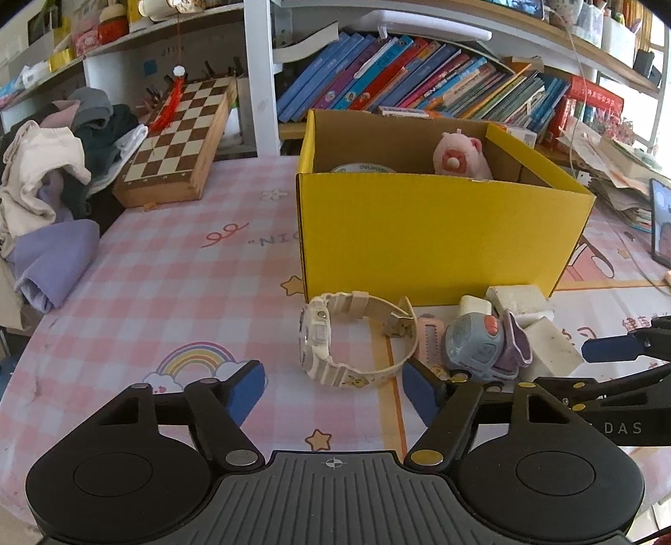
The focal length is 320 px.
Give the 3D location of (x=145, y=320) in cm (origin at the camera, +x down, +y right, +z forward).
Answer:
(4.1, -17.1, 24.6)

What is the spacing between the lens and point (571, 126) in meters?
0.530

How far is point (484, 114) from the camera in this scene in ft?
1.812

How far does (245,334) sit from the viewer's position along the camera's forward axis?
238 mm

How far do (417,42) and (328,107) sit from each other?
0.225m

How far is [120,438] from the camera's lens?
0.055 meters

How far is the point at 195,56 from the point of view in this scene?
2.042 feet

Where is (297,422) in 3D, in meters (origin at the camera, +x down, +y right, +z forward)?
(0.095, -0.024, 0.184)

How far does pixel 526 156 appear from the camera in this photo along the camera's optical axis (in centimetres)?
28.1

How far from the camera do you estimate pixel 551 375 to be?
172 mm

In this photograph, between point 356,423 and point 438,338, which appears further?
point 438,338

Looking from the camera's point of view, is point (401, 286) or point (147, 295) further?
point (147, 295)

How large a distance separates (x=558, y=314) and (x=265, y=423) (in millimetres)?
277

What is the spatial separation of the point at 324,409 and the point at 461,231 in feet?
0.500

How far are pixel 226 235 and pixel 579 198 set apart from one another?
1.155ft

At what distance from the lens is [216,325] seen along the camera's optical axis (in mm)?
245

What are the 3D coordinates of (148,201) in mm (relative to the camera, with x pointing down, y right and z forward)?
(-109, -277, 404)

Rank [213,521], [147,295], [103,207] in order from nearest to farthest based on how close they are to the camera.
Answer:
[213,521]
[147,295]
[103,207]

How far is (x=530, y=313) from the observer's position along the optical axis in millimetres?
217

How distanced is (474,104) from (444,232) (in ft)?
1.673

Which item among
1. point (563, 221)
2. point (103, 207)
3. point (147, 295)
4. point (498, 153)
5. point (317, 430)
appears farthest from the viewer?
point (103, 207)

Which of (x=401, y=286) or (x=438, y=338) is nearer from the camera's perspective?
(x=438, y=338)

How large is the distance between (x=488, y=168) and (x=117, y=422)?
1.342ft
